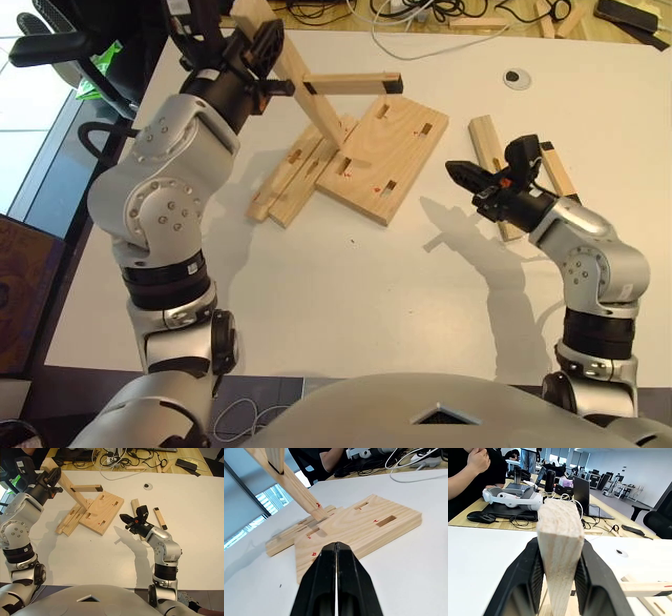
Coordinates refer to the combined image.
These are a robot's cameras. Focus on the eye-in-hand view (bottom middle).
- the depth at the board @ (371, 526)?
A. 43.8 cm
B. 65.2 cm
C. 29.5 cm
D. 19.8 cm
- D
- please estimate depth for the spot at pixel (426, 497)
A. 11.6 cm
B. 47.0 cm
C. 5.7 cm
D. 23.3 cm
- D
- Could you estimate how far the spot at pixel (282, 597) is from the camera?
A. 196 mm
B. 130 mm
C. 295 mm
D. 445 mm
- A
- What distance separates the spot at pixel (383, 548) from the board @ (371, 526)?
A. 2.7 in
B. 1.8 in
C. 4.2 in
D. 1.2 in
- B
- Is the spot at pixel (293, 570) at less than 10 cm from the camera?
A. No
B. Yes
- A
